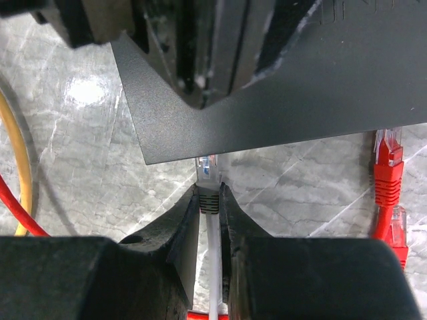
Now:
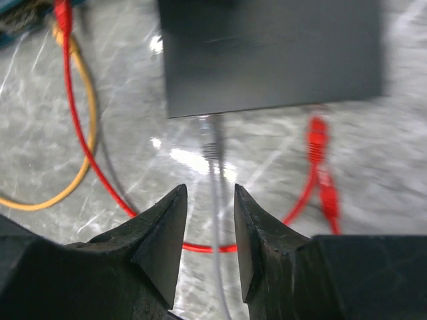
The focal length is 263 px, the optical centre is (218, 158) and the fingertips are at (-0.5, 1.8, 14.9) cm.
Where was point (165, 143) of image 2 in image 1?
[152, 203]
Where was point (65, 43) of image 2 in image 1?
out of view
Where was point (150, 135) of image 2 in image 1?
[127, 192]
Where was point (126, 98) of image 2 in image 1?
[78, 134]
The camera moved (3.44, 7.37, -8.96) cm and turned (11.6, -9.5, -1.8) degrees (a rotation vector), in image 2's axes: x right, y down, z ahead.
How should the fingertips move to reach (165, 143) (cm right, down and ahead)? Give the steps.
In image 1: (152, 203)
Lens distortion: small
Without the rotation = (152, 203) rotated by (-11.6, 9.5, 1.8) degrees = (192, 257)
Disparity in y = 257 - 143 = 114 px
Pixels from centre = 257 - 158 = 99 px
Depth = (focal length * move down - pixels from centre * move ahead) / disparity = (263 * 7.37 - 99 * (-8.96)) / 114 = (1938.31 - (-887.04)) / 114 = 2825.35 / 114 = 24.8 cm
Right of the camera = (x - centre x) * depth / focal length = (165 - 218) * 24.8 / 263 = -5.0 cm
Down from the camera = (y - centre y) * depth / focal length = (143 - 158) * 24.8 / 263 = -1.4 cm
From the fingertips = (right, down, depth) - fingertips = (-5.0, -1.4, 24.8) - (-0.5, 1.8, 14.9) = (-4.5, -3.2, 9.9) cm
Would closing now pinch that exact spot? no
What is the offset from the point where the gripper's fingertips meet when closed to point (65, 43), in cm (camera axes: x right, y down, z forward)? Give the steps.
In image 1: out of view, so can't triangulate
Estimated depth: about 24.5 cm
Right of the camera: about -14.5 cm
Down from the camera: about -10.9 cm
From the fingertips = (right, down, depth) - fingertips = (-14.5, -10.9, 24.5) - (-0.5, 1.8, 14.9) = (-14.0, -12.7, 9.6) cm
Would closing now pinch that exact spot? no
